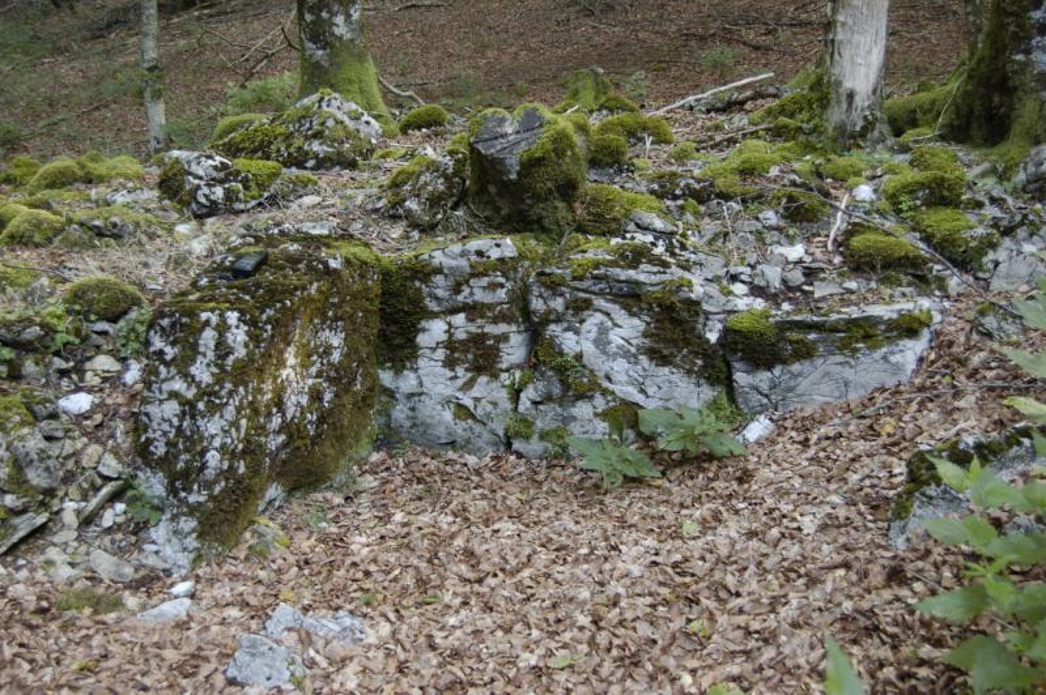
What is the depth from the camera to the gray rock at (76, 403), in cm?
480.5
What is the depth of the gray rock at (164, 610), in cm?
393.6
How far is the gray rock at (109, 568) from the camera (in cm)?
418.8
